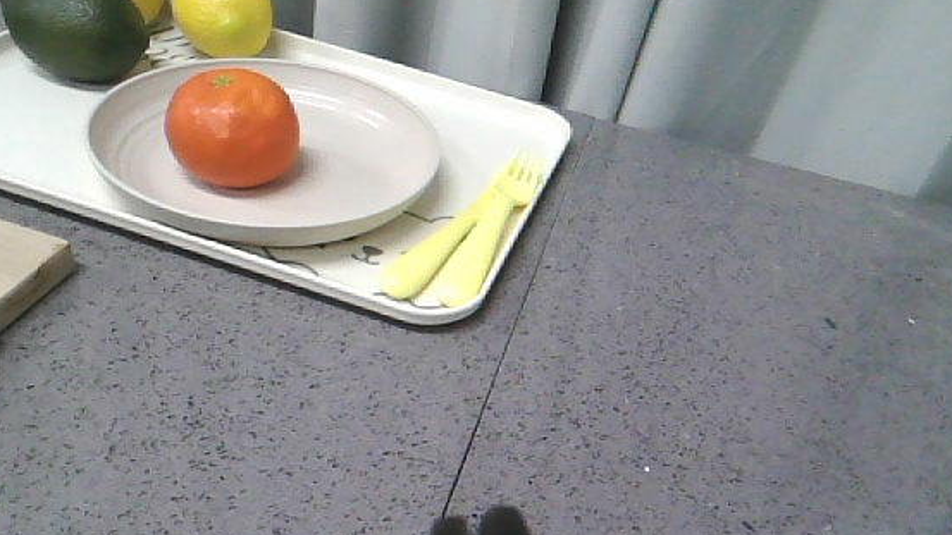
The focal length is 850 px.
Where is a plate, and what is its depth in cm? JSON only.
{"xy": [367, 159], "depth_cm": 54.0}
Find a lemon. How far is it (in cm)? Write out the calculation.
Location: (222, 7)
Opposite edges: (171, 5), (271, 5)
Span in the image = 271 - 171 = 100 px
Real span: about 6.6 cm
Distance from the camera = focal length * real span / span in the image = 850 * 6.6 / 100 = 56.1 cm
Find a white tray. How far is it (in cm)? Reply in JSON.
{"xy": [4, 124], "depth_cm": 50.2}
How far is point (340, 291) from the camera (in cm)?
41.6
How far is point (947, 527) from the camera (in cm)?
37.5
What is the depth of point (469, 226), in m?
0.485
